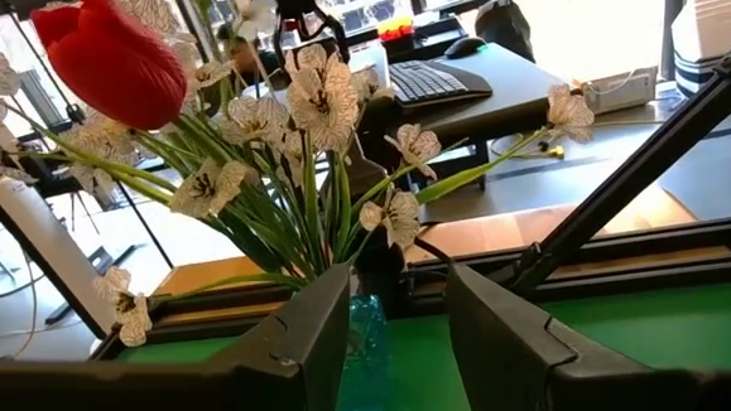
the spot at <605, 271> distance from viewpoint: 412mm
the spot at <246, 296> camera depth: 553mm
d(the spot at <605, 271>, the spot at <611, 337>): 75mm
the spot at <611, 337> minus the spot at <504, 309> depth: 285mm
